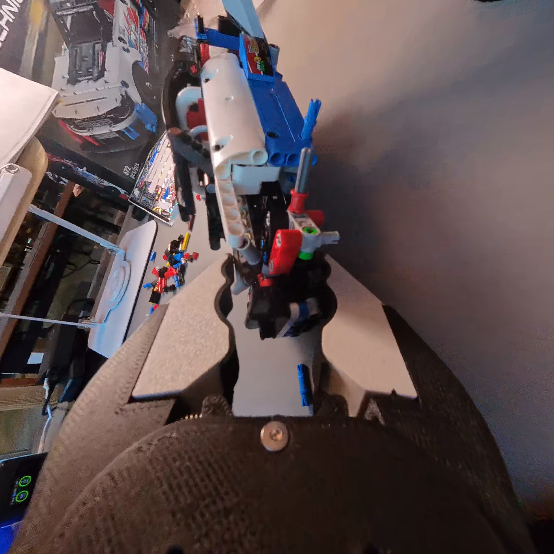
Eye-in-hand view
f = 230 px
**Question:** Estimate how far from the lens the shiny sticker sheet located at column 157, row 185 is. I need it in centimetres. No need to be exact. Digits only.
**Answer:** 39

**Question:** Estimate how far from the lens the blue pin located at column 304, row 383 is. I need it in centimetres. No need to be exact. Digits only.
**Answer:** 14

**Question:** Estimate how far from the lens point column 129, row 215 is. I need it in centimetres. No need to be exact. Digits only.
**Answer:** 51

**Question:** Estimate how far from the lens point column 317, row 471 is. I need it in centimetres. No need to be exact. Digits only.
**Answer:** 5

